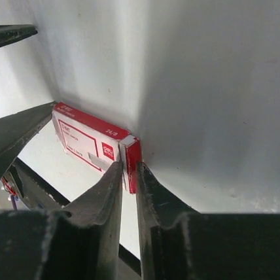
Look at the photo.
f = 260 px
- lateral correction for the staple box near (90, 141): Left.
